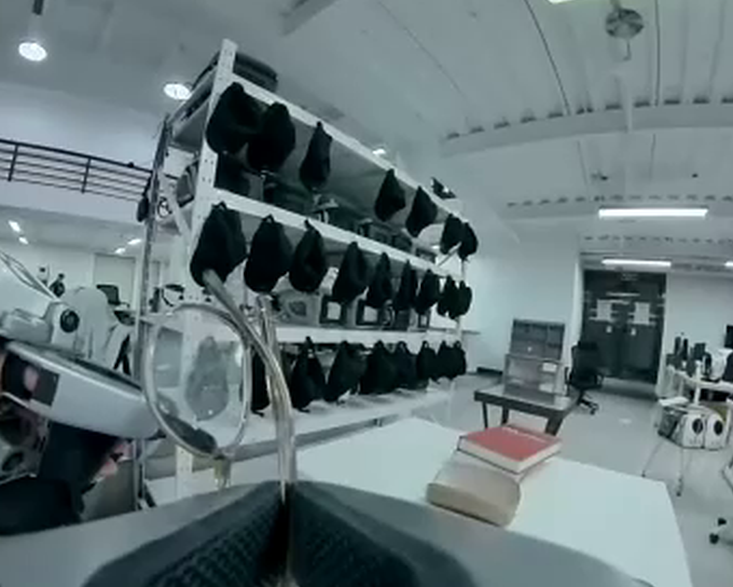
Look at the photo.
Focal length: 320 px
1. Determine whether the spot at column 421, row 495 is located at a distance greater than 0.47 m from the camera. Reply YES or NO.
YES
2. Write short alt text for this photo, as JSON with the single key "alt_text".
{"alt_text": "A gripper's view of a bright workspace, with a white table in front and black bags hanging from a tall white shelving unit behind it."}
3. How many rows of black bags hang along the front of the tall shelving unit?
There are three rows of hanging black bags.
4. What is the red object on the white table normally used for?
Reading
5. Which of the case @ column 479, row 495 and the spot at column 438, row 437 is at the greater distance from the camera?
the spot at column 438, row 437
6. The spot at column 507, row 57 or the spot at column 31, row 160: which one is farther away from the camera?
the spot at column 31, row 160
